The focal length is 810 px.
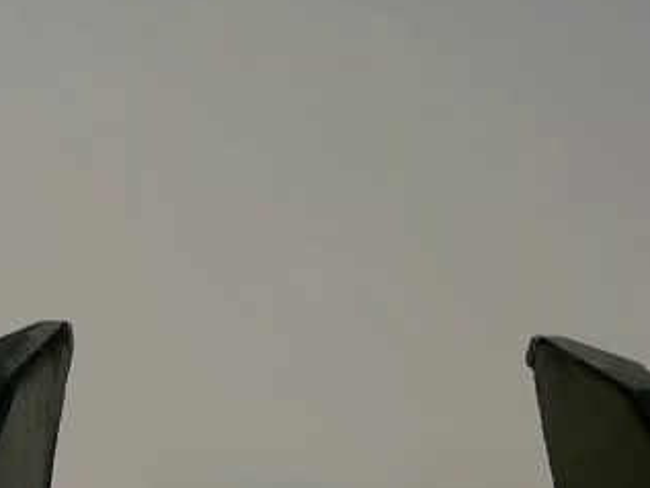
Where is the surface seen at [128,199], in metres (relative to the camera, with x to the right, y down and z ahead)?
(-0.076, -0.017, 0.309)

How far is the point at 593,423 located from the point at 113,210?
22.9 cm

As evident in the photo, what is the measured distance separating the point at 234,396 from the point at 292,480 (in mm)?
34

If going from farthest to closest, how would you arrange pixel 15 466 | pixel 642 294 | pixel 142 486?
pixel 642 294, pixel 142 486, pixel 15 466

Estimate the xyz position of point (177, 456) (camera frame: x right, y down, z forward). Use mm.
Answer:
(-44, 64, 235)

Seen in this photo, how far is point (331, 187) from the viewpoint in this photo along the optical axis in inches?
13.08

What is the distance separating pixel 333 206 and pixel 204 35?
0.13m

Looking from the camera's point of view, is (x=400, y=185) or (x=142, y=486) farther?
(x=400, y=185)

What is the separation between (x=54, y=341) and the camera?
111 millimetres

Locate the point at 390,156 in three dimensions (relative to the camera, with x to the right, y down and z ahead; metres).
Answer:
(0.027, -0.037, 0.351)

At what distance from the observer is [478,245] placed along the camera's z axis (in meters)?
0.32

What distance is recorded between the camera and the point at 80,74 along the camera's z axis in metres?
0.36

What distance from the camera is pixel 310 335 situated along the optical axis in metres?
0.28

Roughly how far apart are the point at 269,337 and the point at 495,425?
3.10 inches

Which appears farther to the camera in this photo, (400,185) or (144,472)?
(400,185)

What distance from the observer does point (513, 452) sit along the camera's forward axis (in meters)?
0.26

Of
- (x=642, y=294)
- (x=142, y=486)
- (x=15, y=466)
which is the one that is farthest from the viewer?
(x=642, y=294)

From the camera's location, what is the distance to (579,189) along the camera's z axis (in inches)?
13.98

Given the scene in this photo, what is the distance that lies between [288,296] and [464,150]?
0.396ft

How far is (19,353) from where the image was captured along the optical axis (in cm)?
10.1

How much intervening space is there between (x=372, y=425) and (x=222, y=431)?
0.05 m

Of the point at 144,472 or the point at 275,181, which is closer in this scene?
the point at 144,472

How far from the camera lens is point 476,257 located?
317 mm
